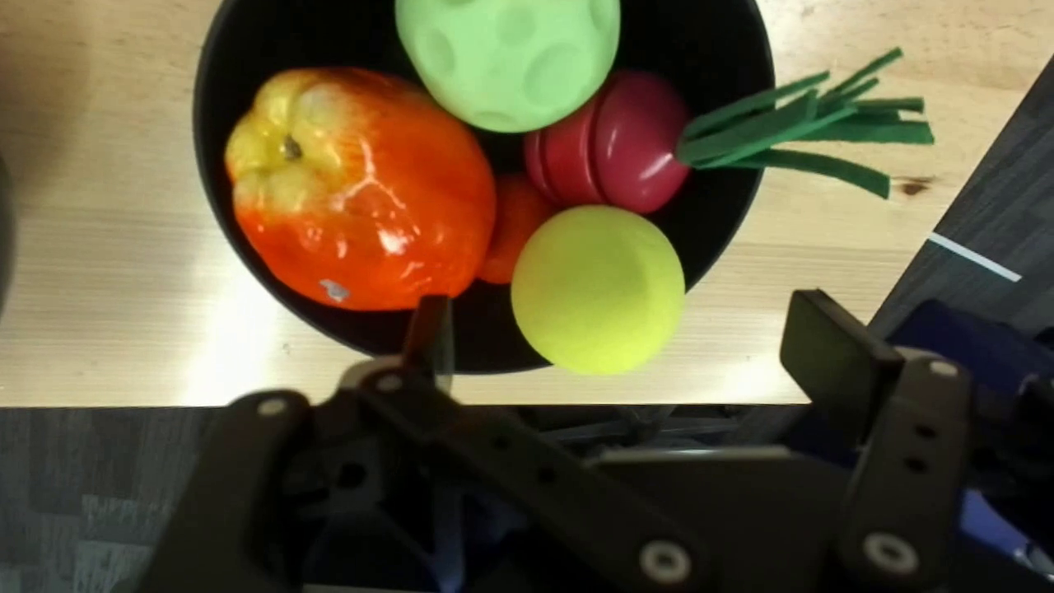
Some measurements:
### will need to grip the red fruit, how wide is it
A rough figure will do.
8 cm.

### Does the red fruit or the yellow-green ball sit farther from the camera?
The yellow-green ball.

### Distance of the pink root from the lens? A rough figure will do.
19 cm.

